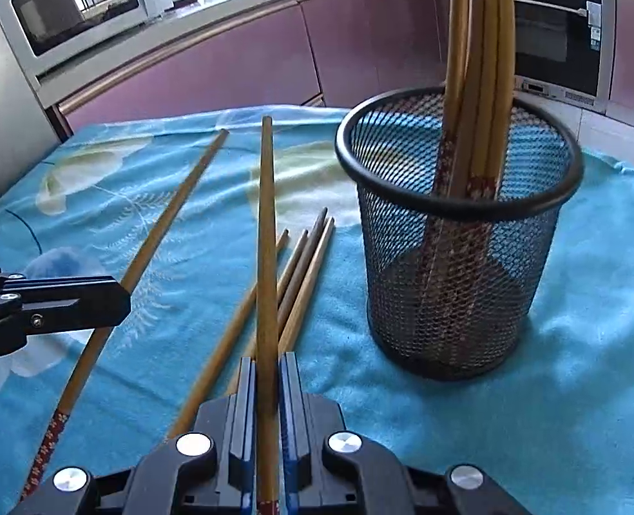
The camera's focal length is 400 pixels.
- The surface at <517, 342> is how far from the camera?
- 0.168 m
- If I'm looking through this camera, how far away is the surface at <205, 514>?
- 0.062 m
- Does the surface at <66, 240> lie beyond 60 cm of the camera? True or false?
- false
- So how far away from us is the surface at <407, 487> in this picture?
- 0.065 m
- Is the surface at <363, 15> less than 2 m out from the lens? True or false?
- true
